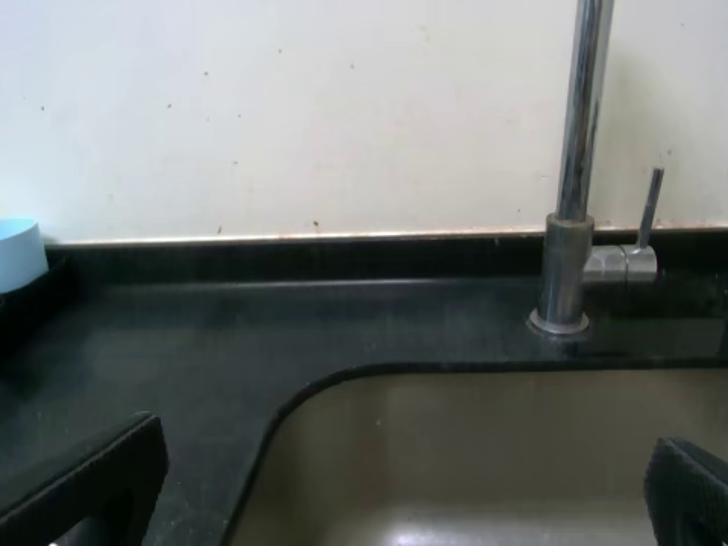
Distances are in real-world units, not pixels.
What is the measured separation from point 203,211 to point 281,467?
28.3cm

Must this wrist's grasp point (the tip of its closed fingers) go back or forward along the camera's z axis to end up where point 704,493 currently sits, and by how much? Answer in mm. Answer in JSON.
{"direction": "back", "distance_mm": 22}

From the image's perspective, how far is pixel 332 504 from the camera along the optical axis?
1.156 ft

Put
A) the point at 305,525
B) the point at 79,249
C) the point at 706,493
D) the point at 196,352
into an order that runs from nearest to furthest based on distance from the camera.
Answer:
the point at 706,493 < the point at 305,525 < the point at 196,352 < the point at 79,249

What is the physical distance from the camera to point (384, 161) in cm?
46.8

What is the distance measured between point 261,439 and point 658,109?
430 millimetres

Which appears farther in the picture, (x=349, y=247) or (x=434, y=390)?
(x=349, y=247)

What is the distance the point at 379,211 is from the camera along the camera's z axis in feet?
1.61

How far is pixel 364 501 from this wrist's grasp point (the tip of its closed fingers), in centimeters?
28.6

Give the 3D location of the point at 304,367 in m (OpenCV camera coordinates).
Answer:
(-0.045, 0.073, 0.385)

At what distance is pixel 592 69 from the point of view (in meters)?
0.33

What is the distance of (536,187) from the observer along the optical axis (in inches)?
18.14

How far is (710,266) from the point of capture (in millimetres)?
464

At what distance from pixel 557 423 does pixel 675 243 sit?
0.24 meters

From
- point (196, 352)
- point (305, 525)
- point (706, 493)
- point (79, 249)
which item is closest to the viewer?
point (706, 493)

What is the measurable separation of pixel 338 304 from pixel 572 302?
20.8 centimetres

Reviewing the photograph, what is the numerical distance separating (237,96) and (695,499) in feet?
1.52

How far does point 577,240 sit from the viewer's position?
0.37 metres

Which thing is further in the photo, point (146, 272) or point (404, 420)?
point (146, 272)

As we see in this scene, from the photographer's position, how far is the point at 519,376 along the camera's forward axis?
35.8cm

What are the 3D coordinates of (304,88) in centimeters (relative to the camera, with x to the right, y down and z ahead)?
(-5.3, -16.4, 45.0)

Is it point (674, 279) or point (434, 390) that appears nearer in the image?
point (434, 390)

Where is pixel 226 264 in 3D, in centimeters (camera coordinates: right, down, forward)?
(-13.7, -0.8, 51.6)

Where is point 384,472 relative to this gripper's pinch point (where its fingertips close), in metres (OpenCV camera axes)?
(0.007, 0.112, 0.269)

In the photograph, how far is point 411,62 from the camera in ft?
1.41

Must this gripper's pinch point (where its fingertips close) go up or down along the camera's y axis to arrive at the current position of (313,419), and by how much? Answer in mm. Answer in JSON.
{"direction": "down", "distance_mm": 70}

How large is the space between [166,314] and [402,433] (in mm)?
253
